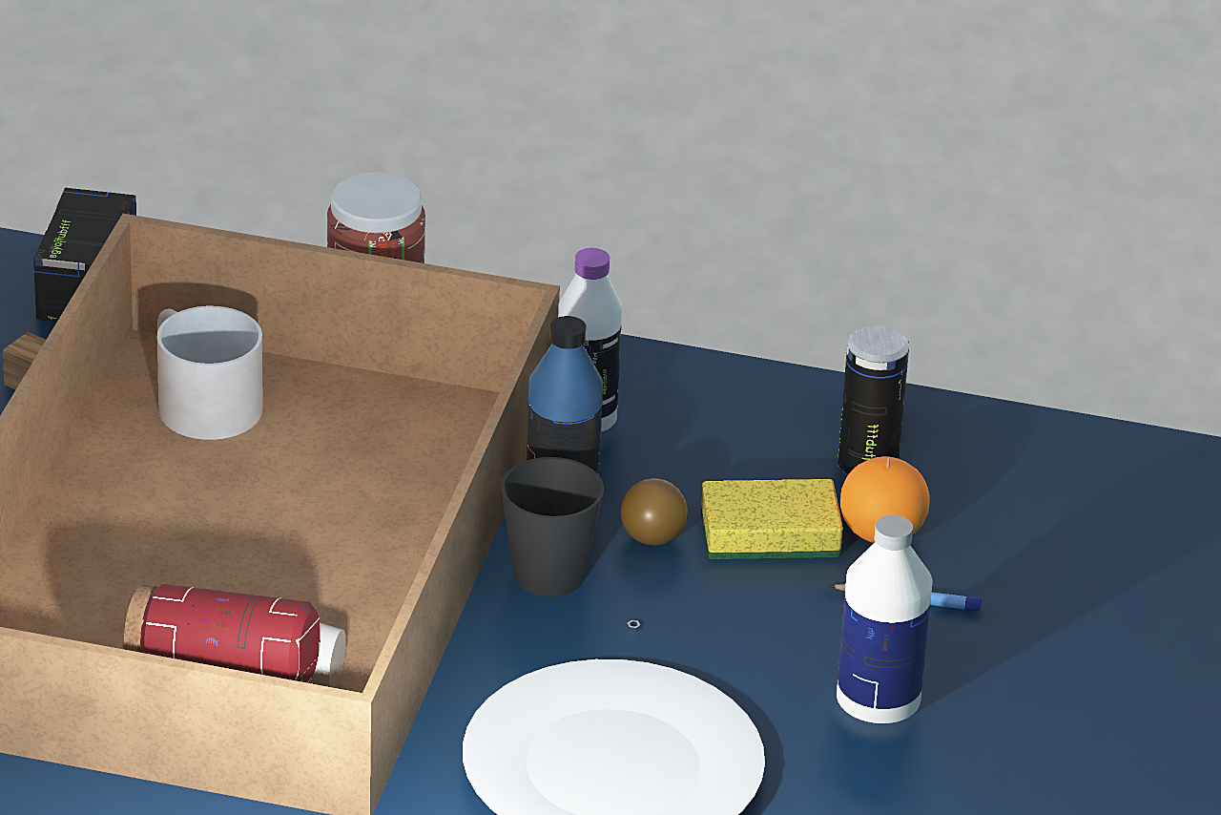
Prompt: How far off is the jar near (224, 630) from whoever took this picture? In m, please. Leave out the unit.
Response: 3.69

Prompt: Please identify which of pixel (311, 241) and the plate near (612, 743) is nearest the camera.
Response: plate near (612, 743)

Prompt: camera to the sponge near (771, 519) distance pls
In m, please. Leave out the unit.
Response: 3.97

Prompt: Depth reading at the ball near (653, 511)? In m, please. Leave out the unit.
Response: 3.95

Prompt: Please report the distance between the lens and pixel (593, 629). In m, please. Leave out the unit.
Response: 3.89

Prompt: How much distance separates the camera from pixel (28, 777)? In m, please. Leave out the unit.
Response: 3.71

